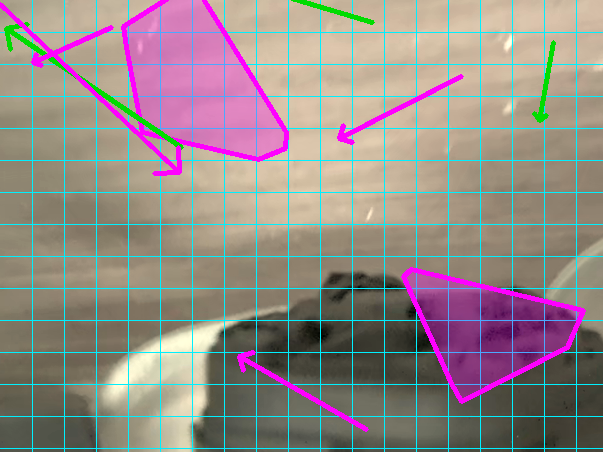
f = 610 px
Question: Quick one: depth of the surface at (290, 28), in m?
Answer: The surface at (290, 28) sits about 0.166m away.

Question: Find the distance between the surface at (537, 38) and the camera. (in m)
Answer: I'd say 0.136m.

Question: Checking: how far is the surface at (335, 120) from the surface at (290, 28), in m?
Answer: Close to 0.027m.

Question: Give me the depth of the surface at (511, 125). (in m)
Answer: Around 0.136m.

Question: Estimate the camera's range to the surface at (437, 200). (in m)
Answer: The surface at (437, 200) sits about 0.141m away.

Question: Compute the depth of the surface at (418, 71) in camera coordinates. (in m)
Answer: Approximately 0.148m.

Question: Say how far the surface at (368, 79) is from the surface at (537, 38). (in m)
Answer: Estimated: 0.042m.

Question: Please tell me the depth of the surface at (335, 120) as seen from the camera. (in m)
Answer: The camera is 0.156m from the surface at (335, 120).

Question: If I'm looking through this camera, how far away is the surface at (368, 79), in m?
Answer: Maybe 0.153m.

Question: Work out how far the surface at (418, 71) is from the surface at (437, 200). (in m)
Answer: 0.030m

